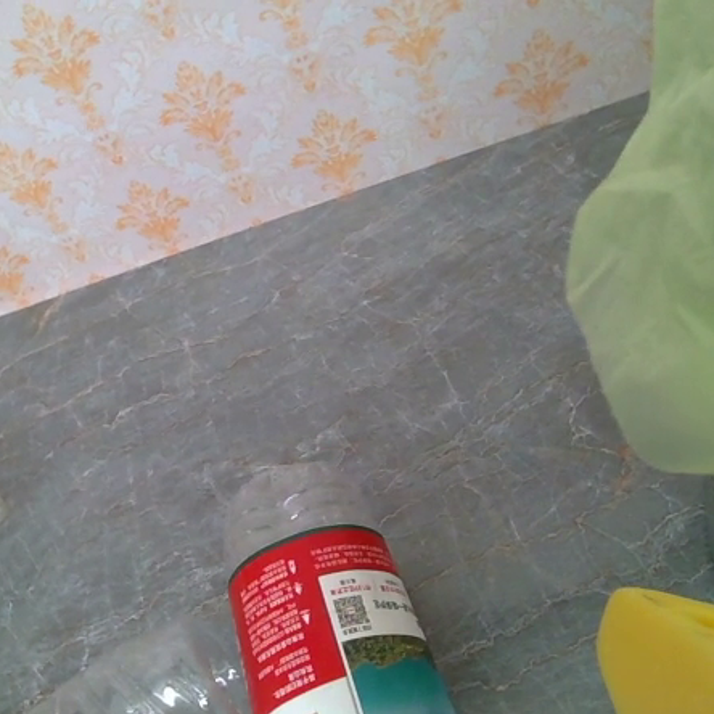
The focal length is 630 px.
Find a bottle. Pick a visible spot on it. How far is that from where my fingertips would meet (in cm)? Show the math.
Where the fingertips would meet: at (288, 617), depth ≈ 9.3 cm
Bottle: at (349, 695), depth ≈ 19.2 cm
Forward = object depth − fingertip depth = 19.2 − 9.3 = 9.9 cm
Right of the fingertips ≈ 1.9 cm
Down from the fingertips ≈ 6.2 cm
Distance = √(forward² + right² + down²) = √(9.9² + 1.9² + 6.2²) = 11.8 cm
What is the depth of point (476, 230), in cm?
39.0
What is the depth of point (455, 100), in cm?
41.8
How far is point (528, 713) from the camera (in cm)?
22.4
